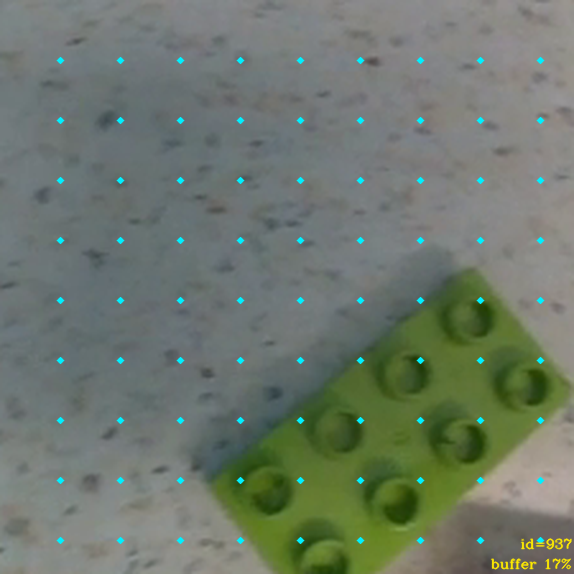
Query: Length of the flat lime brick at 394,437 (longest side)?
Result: 6.3 centimetres.
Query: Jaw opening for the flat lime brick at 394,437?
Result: 3.1 centimetres.
